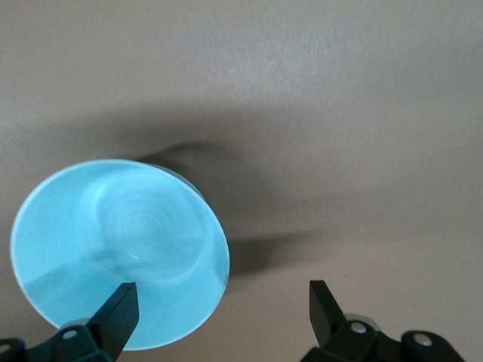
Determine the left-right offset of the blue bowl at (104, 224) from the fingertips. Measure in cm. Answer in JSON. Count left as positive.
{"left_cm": 8.6}
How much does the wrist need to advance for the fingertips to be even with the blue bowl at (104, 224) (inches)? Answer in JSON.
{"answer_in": 1.7}
